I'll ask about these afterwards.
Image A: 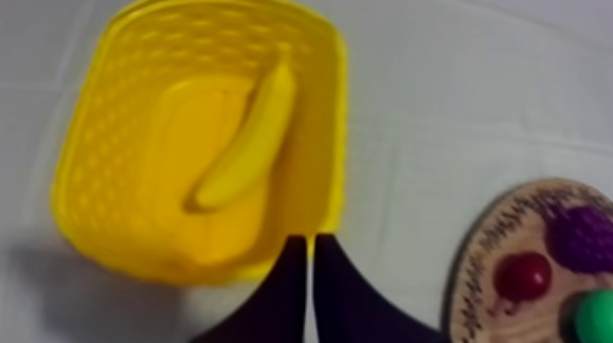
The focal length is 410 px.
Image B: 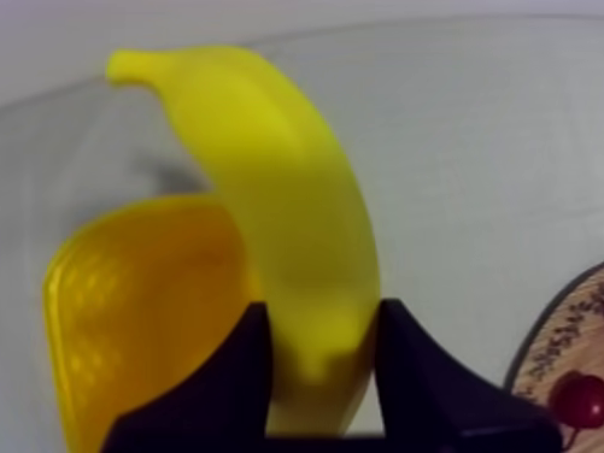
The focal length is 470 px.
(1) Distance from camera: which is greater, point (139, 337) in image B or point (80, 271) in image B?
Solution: Farther: point (139, 337) in image B
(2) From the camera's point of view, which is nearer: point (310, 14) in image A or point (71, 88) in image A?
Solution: Looks like point (310, 14) in image A.
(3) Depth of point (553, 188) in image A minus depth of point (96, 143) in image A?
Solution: 12.6 centimeters behind.
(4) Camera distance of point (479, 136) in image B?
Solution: 41.3 centimeters or so.
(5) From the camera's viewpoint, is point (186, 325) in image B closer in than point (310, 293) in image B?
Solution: No.
